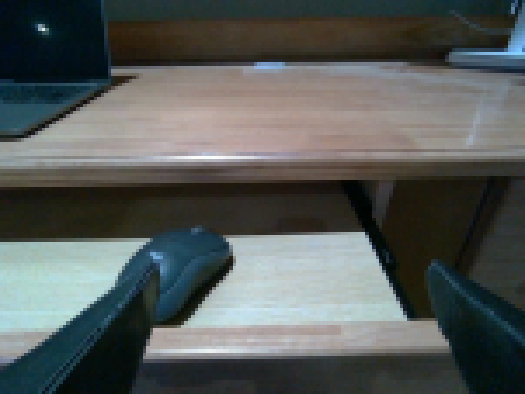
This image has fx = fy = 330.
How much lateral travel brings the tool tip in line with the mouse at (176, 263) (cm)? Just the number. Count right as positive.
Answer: -6.6
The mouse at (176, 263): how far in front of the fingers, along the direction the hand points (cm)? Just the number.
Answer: 9.3
